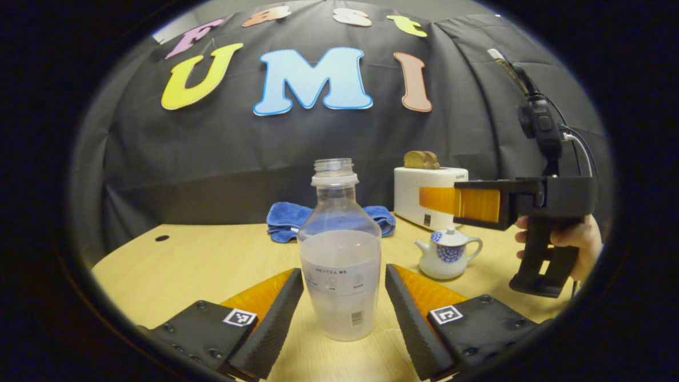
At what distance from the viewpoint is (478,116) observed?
0.464m

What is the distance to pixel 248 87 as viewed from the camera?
1.467 ft

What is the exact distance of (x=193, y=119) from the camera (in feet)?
1.424

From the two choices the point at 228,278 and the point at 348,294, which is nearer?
the point at 348,294

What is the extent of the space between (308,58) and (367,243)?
0.653 metres

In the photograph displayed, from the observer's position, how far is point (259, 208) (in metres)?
0.532

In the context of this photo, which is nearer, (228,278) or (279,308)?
(279,308)

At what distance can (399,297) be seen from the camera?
9.6 cm

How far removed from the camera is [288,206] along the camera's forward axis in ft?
1.639

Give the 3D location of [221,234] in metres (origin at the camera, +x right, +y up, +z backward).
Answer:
(-0.350, -0.147, -0.445)

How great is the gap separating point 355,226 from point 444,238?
189 mm

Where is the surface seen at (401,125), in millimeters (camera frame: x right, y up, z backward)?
(206, 248, -547)

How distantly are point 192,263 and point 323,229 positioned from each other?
14.82 inches

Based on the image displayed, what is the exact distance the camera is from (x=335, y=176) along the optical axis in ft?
0.418

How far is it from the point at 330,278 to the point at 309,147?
0.463m

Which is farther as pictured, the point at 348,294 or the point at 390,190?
the point at 390,190

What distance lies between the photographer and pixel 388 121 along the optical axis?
0.537 meters
